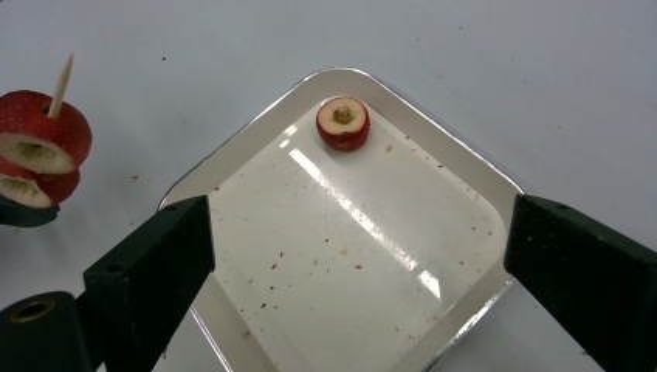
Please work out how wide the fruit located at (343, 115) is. 2.8cm.
